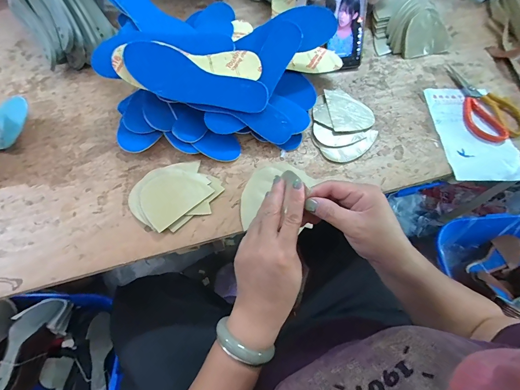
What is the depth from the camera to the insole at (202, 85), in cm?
44.6
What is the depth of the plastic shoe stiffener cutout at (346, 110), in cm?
52.3
